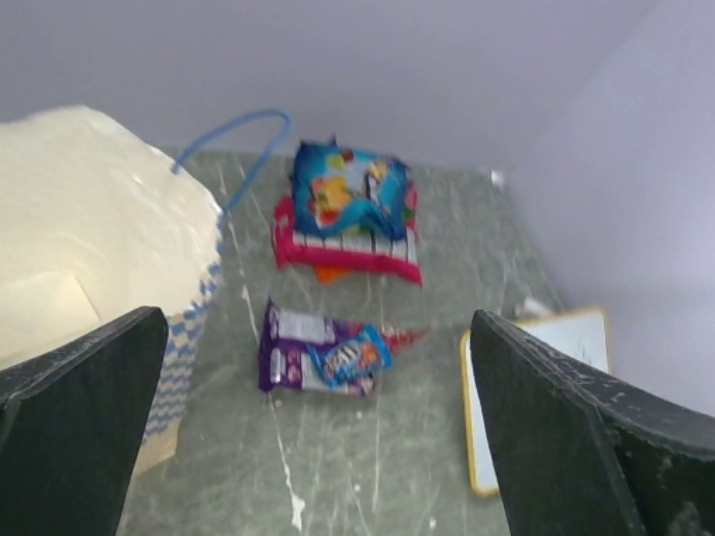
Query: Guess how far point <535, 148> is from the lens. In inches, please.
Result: 45.5 in.
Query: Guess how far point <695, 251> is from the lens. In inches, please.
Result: 34.4 in.
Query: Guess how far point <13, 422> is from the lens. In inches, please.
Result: 3.2 in.
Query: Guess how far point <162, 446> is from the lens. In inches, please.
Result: 23.0 in.
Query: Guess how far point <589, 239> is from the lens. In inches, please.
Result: 41.2 in.
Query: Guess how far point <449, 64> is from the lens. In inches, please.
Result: 35.8 in.
